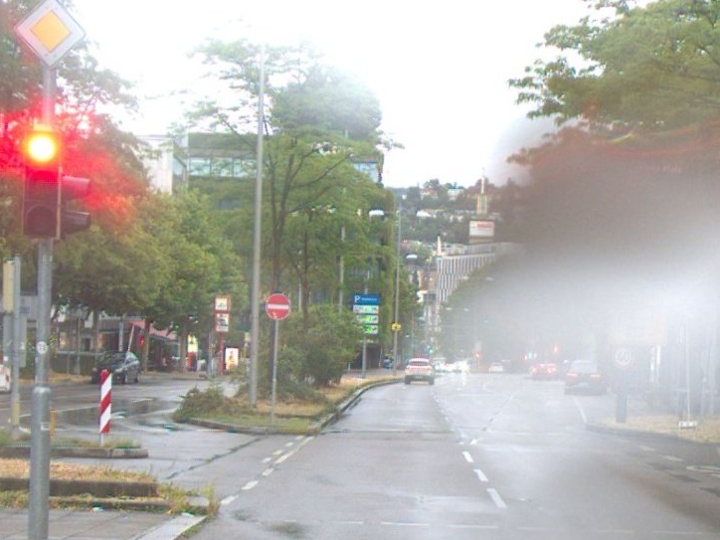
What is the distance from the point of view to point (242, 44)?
47.6 metres

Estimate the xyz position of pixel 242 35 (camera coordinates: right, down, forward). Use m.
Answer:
(-3.45, -6.56, 47.97)

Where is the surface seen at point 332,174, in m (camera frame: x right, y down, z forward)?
(-0.82, -2.78, 49.61)

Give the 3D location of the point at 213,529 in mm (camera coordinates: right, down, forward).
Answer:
(-1403, 2371, 15365)

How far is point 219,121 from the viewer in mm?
49898

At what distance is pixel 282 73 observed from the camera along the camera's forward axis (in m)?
48.5

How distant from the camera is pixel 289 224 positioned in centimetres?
5684

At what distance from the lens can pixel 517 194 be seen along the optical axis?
41925 millimetres

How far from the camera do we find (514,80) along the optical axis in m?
46.6

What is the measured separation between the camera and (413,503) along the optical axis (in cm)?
1884

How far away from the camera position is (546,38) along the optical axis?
45673 millimetres

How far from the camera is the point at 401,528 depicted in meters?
15.8
